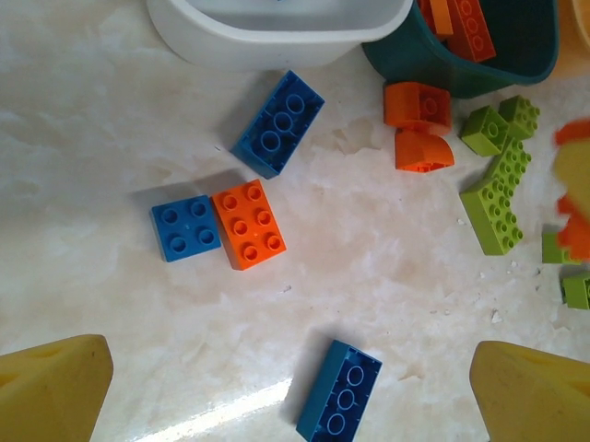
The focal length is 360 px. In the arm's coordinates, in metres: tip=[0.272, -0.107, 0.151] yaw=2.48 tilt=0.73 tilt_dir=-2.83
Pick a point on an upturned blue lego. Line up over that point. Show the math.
Upturned blue lego: pixel (339, 394)
Where the gripper would land: (186, 307)
Error right in the picture ≈ 0.094 m
Error up in the picture ≈ -0.057 m
Picture right, in the arm's axes = (cos(yaw), sin(yaw)) = (cos(2.48), sin(2.48)) = (-0.789, 0.614)
Picture up, in the arm's axes = (-sin(yaw), cos(yaw)) = (-0.614, -0.789)
Move = error right × picture right + error up × picture up = 0.094 × (-0.789, 0.614) + (-0.057) × (-0.614, -0.789) = (-0.039, 0.103) m
Target = tip + move = (0.272, -0.107) + (-0.039, 0.103) = (0.233, -0.004) m
Length of the move = √((-0.039)² + 0.103²) = 0.110 m
Lined up before moving (within 0.02 m)? 0.110 ≥ 0.02, so no
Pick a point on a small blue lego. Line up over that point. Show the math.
Small blue lego: pixel (186, 227)
Where the gripper would land: (186, 307)
Error right in the picture ≈ -0.006 m
Error up in the picture ≈ 0.045 m
Picture right, in the arm's axes = (cos(yaw), sin(yaw)) = (cos(2.48), sin(2.48)) = (-0.789, 0.614)
Picture up, in the arm's axes = (-sin(yaw), cos(yaw)) = (-0.614, -0.789)
Move = error right × picture right + error up × picture up = -0.006 × (-0.789, 0.614) + 0.045 × (-0.614, -0.789) = (-0.023, -0.039) m
Target = tip + move = (0.272, -0.107) + (-0.023, -0.039) = (0.249, -0.146) m
Length of the move = √((-0.023)² + (-0.039)²) = 0.045 m
Lined up before moving (within 0.02 m)? 0.045 ≥ 0.02, so no
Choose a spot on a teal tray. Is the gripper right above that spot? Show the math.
Teal tray: pixel (461, 78)
Where the gripper would land: (186, 307)
Error right in the picture ≈ 0.184 m
Error up in the picture ≈ 0.165 m
Picture right, in the arm's axes = (cos(yaw), sin(yaw)) = (cos(2.48), sin(2.48)) = (-0.789, 0.614)
Picture up, in the arm's axes = (-sin(yaw), cos(yaw)) = (-0.614, -0.789)
Move = error right × picture right + error up × picture up = 0.184 × (-0.789, 0.614) + 0.165 × (-0.614, -0.789) = (-0.246, -0.017) m
Target = tip + move = (0.272, -0.107) + (-0.246, -0.017) = (0.026, -0.124) m
Length of the move = √((-0.246)² + (-0.017)²) = 0.247 m
Lined up (within 0.02 m)? 0.247 ≥ 0.02, so no
